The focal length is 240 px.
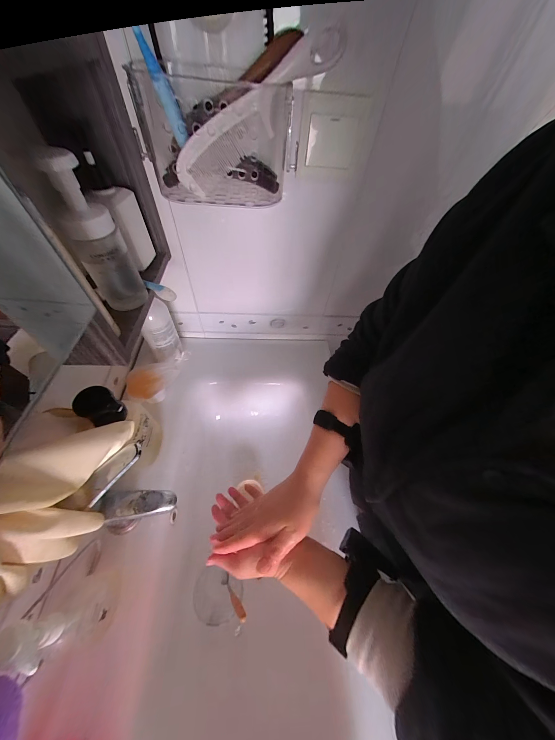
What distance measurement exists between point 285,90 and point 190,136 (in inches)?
4.06

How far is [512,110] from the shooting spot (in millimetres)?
314

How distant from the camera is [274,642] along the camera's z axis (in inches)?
16.65

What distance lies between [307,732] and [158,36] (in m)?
0.87

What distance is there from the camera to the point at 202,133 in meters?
0.25

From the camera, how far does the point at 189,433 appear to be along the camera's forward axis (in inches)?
23.72

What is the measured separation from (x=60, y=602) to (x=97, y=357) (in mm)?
308

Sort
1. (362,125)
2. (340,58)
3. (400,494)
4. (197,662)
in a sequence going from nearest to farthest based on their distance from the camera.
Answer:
(400,494)
(340,58)
(362,125)
(197,662)

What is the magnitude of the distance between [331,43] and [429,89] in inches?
6.87

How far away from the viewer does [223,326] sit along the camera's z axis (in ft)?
2.07

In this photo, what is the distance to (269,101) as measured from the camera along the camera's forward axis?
23.7cm

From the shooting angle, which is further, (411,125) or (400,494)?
(411,125)

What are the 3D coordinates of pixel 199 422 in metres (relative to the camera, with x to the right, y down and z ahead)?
(-0.195, 0.133, 0.611)

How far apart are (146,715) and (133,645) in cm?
8.3

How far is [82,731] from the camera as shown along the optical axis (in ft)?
1.02

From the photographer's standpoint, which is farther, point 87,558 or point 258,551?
point 87,558

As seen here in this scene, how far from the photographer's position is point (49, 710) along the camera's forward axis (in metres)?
0.31

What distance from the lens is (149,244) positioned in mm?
397

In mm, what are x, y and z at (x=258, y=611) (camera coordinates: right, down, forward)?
(-37, 462, 463)

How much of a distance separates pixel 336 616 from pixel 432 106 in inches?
24.76

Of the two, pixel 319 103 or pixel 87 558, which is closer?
pixel 319 103

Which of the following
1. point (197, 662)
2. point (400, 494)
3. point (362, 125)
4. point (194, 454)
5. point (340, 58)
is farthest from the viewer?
point (194, 454)

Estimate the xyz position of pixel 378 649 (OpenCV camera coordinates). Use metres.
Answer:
(0.099, 0.274, 0.238)
